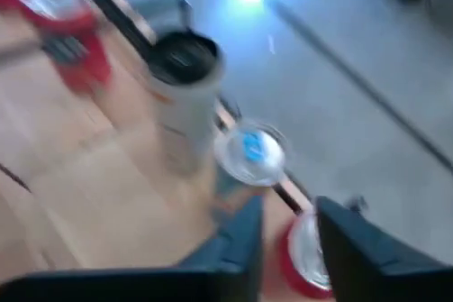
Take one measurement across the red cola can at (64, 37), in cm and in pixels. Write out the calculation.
Physical size: about 6.8 cm
Endpoints: (45, 50), (95, 19)
Apparent size = sqrt((95 - 45)^2 + (50 - 19)^2) = 59 px
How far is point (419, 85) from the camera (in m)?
1.931
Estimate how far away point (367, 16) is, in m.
2.178
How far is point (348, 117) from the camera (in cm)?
164.9
